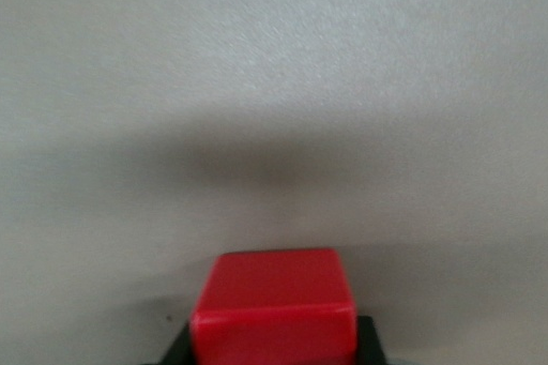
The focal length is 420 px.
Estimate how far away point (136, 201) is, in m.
0.159
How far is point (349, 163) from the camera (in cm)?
16.1
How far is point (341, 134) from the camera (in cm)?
15.9
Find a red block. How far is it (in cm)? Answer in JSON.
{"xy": [274, 317], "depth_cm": 12.6}
